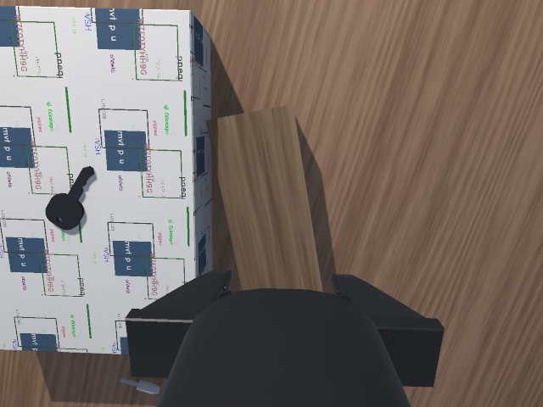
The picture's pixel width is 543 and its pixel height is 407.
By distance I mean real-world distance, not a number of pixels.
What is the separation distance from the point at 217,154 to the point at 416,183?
0.559 ft

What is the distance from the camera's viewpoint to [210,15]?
10.85 inches

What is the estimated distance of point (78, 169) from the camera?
23.9 centimetres

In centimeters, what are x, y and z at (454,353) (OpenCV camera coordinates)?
(17.5, 14.4, 33.7)

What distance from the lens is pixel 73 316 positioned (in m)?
0.264

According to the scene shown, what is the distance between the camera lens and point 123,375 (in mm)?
351

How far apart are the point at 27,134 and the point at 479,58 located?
1.107 ft

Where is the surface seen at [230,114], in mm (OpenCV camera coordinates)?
(-34, -74, 292)

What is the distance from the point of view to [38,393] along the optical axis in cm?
35.8

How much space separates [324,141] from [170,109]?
129 mm

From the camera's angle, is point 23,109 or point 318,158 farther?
point 318,158

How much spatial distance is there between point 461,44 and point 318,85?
0.116 metres

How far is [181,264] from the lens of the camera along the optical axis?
253 millimetres

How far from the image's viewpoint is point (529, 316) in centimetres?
32.7

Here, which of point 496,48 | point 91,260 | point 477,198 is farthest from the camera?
point 477,198

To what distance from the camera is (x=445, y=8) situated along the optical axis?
0.271 m

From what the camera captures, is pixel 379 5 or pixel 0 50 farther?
pixel 379 5
